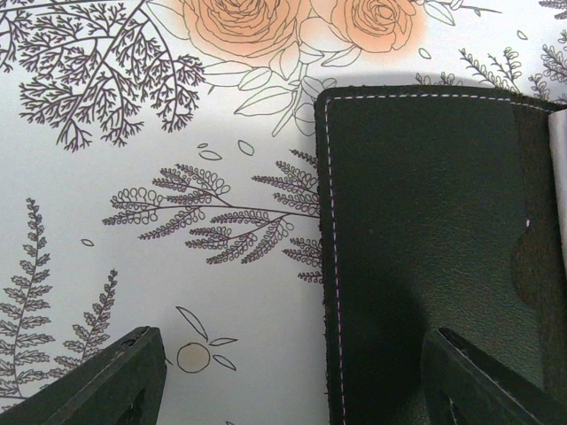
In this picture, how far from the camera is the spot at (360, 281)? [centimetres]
Around 10.2 centimetres.
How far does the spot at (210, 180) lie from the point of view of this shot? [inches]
Around 4.2 inches.
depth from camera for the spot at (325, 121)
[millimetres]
Around 107 millimetres.
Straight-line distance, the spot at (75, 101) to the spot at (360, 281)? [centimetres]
Around 9.1 centimetres.
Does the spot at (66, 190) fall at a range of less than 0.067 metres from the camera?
No.
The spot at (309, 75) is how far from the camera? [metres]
Around 0.115 metres.
